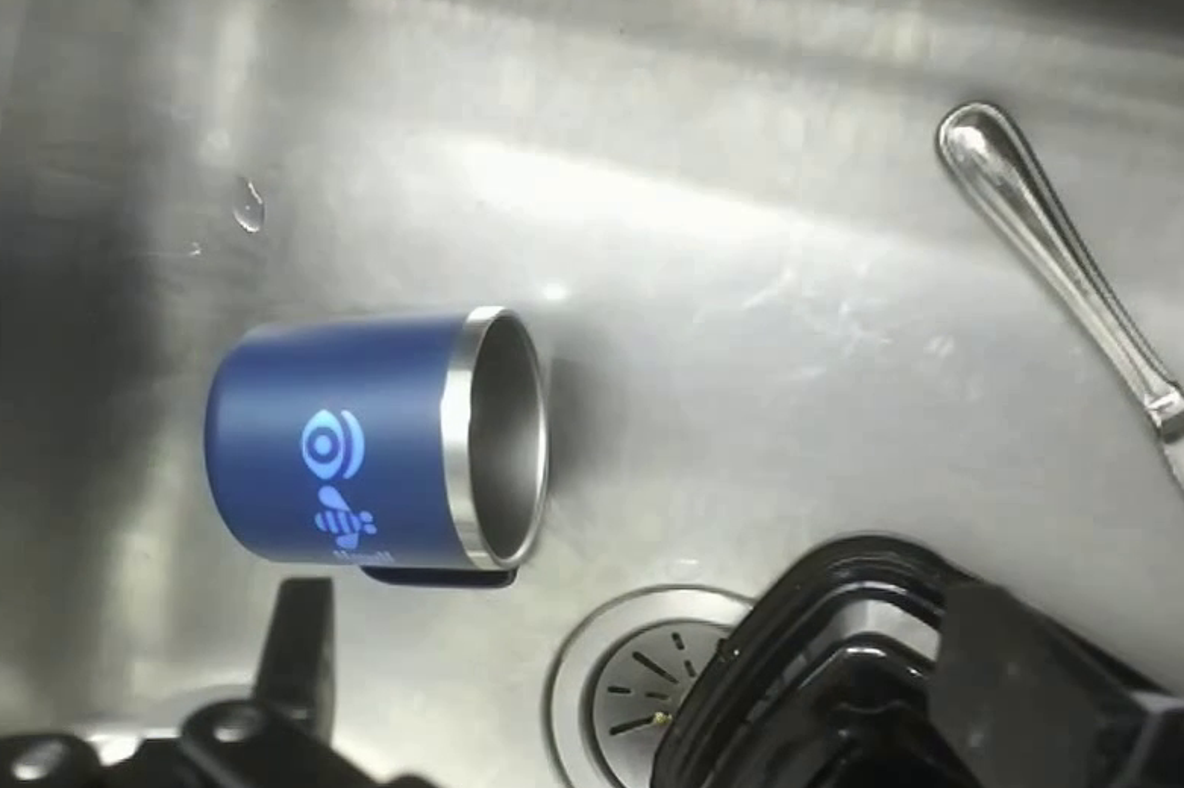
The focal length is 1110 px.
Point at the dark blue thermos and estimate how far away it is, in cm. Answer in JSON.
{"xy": [378, 444], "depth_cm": 37.6}
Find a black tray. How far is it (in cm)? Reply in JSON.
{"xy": [833, 761], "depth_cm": 36.9}
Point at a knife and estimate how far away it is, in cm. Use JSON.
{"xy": [1098, 290], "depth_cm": 34.4}
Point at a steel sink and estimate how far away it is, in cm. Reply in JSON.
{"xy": [757, 312], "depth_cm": 39.4}
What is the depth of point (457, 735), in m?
0.486
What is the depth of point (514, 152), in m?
0.420
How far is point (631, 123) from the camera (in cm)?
39.9
